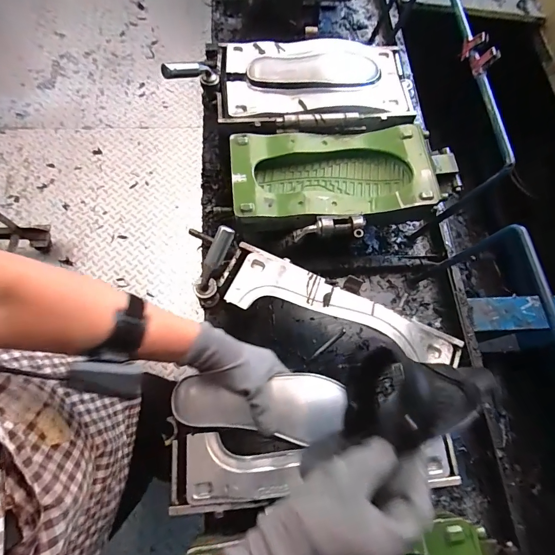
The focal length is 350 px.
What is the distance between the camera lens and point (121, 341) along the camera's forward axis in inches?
14.32

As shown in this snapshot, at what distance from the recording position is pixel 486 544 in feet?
1.452

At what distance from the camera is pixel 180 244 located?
142.6cm

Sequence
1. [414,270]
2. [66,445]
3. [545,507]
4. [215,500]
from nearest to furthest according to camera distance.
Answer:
[66,445] < [215,500] < [414,270] < [545,507]

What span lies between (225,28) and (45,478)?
1.080 meters

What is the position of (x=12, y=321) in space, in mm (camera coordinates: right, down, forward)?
(-231, 39, 301)

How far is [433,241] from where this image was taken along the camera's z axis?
0.754 meters

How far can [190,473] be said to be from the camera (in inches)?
17.20

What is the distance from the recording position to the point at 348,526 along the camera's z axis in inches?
10.57

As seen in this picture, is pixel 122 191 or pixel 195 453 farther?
pixel 122 191

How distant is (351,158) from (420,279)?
10.89 inches

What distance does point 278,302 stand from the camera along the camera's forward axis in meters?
0.682

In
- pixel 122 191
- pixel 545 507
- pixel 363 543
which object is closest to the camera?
pixel 363 543

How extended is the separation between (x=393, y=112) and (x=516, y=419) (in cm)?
122.2

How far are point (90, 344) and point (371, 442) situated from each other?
0.936ft

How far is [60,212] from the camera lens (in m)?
1.454

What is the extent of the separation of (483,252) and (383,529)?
4.792ft

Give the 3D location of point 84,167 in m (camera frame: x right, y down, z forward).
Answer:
(-0.858, -0.489, 1.531)

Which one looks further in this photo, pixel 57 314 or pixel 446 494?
pixel 446 494

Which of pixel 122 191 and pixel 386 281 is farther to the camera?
pixel 122 191

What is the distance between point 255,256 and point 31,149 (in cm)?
155.6

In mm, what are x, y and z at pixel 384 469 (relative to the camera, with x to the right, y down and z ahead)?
(91, 164, 294)

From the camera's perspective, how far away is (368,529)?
267 mm
